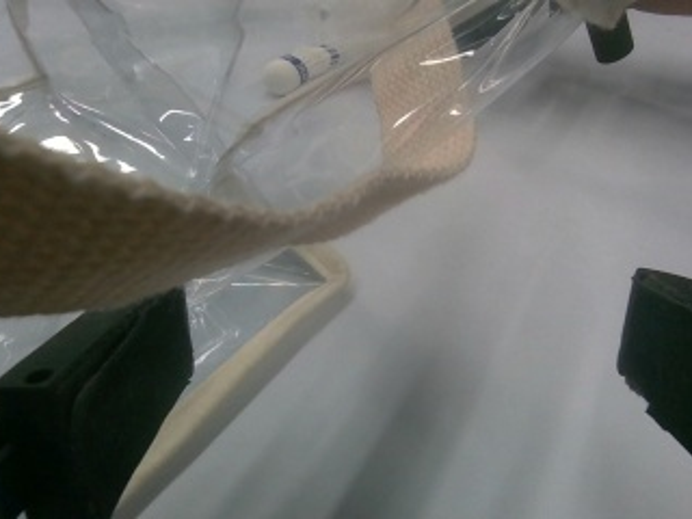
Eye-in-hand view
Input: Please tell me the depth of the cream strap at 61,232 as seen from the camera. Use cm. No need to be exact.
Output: 4
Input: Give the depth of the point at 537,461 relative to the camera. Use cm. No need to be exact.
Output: 15
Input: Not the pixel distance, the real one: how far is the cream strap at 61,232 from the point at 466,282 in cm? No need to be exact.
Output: 17
